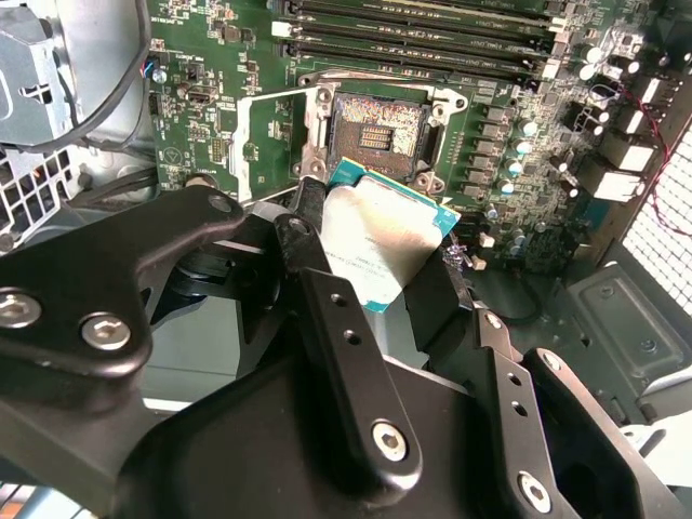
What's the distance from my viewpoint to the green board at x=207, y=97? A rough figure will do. 26cm
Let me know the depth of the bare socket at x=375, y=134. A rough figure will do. 27cm
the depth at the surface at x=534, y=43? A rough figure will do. 24cm
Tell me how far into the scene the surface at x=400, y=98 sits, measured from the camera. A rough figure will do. 26cm
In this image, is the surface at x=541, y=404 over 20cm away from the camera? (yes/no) no
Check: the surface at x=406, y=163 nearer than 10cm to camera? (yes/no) no
